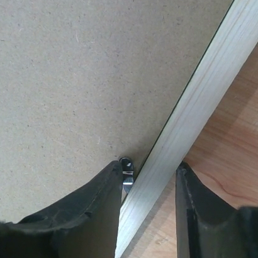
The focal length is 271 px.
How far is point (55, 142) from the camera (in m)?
0.155
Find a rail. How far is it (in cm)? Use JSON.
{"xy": [219, 54], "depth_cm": 10.6}
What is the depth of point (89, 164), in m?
0.157
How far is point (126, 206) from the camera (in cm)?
15.2
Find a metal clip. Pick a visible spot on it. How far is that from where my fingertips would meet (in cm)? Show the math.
Where the fingertips would meet: pixel (145, 167), depth ≈ 14.9 cm
Metal clip: pixel (126, 174), depth ≈ 14.8 cm
Forward = object depth − fingertip depth = 14.8 − 14.9 = -0.1 cm
Right of the fingertips ≈ -1.0 cm
Down from the fingertips ≈ 0.4 cm
Total distance = √(forward² + right² + down²) = √((-0.1)² + (-1.0)² + 0.4²) = 1.1 cm
